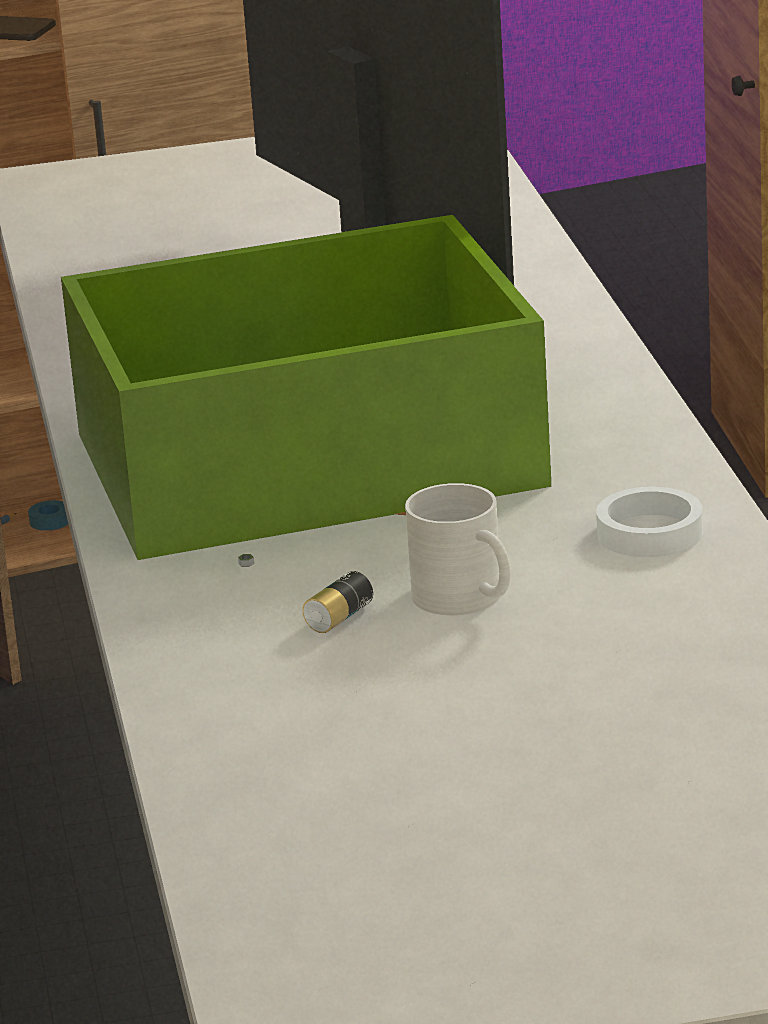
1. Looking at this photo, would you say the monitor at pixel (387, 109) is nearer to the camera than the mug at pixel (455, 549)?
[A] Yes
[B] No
B
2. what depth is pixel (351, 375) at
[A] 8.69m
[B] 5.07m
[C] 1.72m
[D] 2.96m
D
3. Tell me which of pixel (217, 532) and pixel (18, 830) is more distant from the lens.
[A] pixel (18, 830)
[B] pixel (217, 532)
A
